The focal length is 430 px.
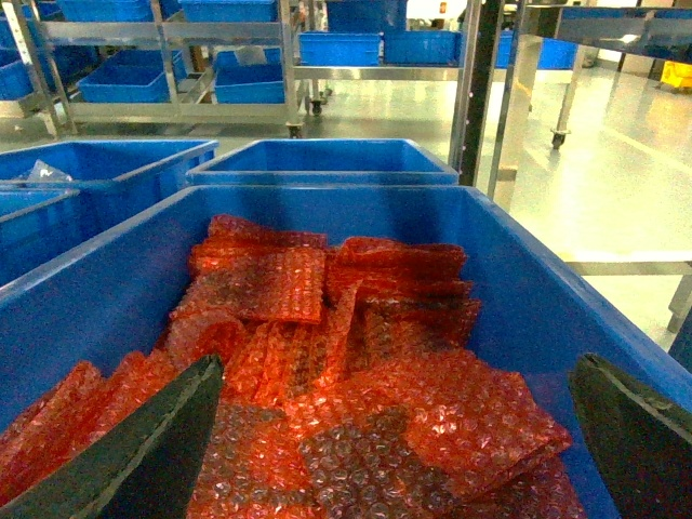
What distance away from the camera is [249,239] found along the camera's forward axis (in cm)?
49.0

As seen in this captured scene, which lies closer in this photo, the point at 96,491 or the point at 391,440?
the point at 96,491

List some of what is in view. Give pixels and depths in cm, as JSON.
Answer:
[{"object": "bin", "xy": [519, 271], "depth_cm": 32.9}]

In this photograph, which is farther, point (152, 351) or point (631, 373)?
point (152, 351)

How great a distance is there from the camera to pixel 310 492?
0.717 feet

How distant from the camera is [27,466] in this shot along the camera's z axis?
0.708ft

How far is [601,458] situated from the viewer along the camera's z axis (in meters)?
0.091

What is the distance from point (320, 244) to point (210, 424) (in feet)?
1.349

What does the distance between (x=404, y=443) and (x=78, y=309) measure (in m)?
0.234

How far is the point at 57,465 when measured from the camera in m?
0.208

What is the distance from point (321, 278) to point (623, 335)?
26.8 centimetres

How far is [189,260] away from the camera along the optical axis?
47.3 centimetres

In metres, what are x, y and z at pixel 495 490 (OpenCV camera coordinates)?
(0.073, 0.113, 0.220)

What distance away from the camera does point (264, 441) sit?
0.814ft

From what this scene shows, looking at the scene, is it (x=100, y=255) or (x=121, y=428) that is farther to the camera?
(x=100, y=255)

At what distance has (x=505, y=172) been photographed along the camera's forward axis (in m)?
0.785

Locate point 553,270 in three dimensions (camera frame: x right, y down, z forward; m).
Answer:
(0.129, 0.001, 0.278)

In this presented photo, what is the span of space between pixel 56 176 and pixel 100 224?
318 mm
